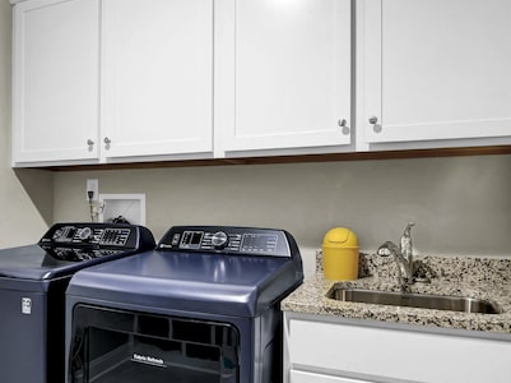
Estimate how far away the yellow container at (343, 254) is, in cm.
174.4
